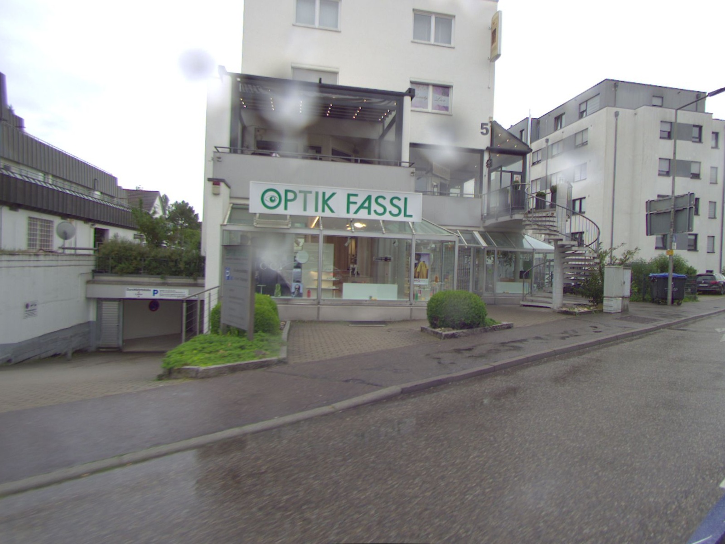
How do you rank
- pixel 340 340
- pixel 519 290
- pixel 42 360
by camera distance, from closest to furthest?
pixel 340 340, pixel 42 360, pixel 519 290

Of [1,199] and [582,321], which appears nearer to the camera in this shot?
[582,321]

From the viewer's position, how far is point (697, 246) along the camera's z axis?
1389 inches

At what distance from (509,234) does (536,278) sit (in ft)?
8.58

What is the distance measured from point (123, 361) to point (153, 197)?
194 ft

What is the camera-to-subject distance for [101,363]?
14530mm

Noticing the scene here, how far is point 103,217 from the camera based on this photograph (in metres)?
31.5

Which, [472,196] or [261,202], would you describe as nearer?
[261,202]

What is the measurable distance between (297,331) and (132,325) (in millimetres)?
16683

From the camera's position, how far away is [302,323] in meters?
11.6

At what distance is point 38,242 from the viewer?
79.5 feet

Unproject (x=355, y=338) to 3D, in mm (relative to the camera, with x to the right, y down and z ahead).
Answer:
(-121, 1245, 8749)

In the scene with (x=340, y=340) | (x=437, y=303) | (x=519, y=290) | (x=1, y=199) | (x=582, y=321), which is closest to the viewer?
(x=340, y=340)

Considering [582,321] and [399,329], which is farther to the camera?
[582,321]

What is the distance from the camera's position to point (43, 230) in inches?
969

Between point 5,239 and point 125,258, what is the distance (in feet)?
19.8

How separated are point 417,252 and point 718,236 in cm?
3509

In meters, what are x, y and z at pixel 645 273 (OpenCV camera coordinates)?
(13.77, 0.07, 21.27)

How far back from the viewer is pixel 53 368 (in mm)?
12794

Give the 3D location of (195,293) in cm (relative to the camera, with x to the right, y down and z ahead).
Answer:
(-321, 41, 886)

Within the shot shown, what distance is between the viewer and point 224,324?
8.03 metres

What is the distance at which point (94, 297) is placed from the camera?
1985 cm

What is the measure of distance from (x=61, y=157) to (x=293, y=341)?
36464 millimetres
